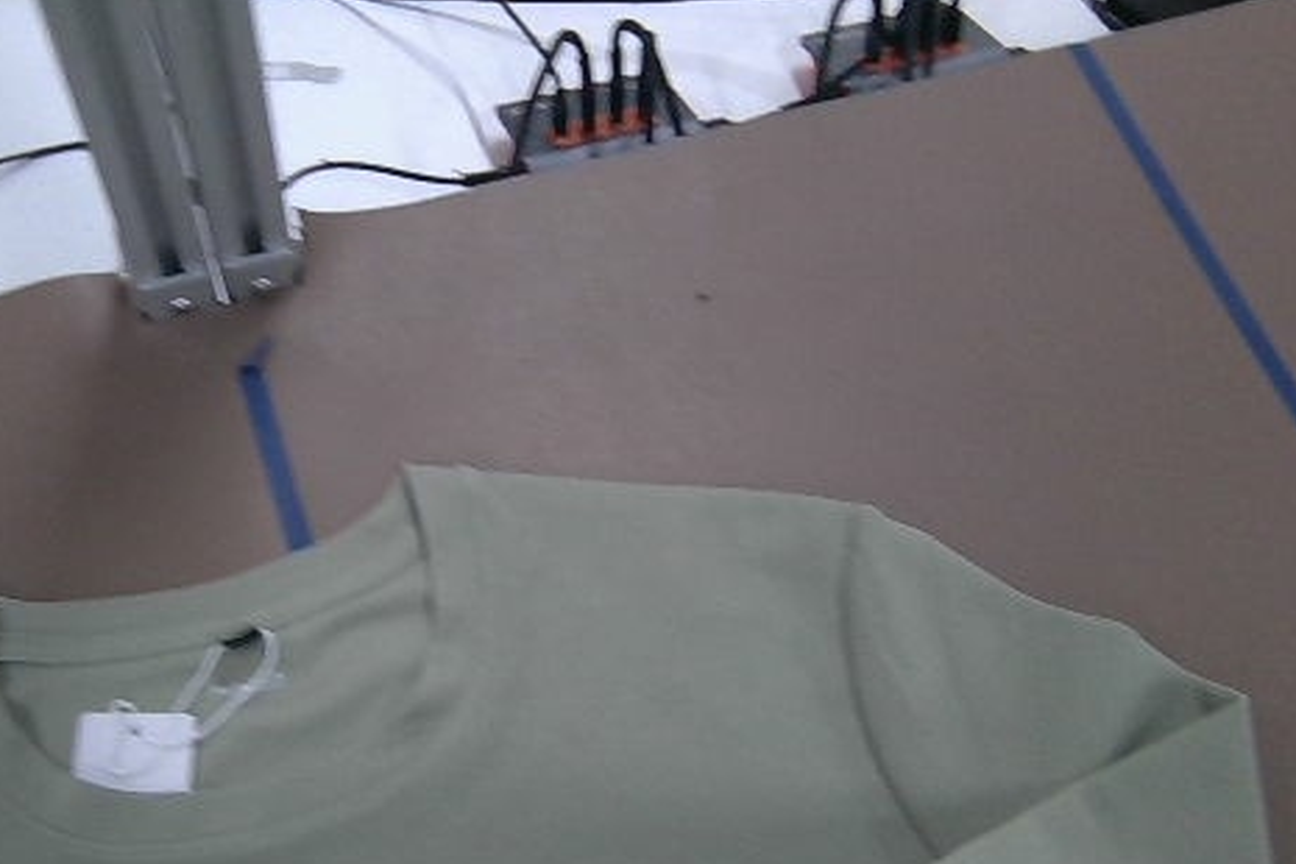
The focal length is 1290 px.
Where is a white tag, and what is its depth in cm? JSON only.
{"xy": [126, 751], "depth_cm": 44.7}
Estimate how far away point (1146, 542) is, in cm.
49.0
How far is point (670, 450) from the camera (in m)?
0.499
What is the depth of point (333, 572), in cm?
47.6
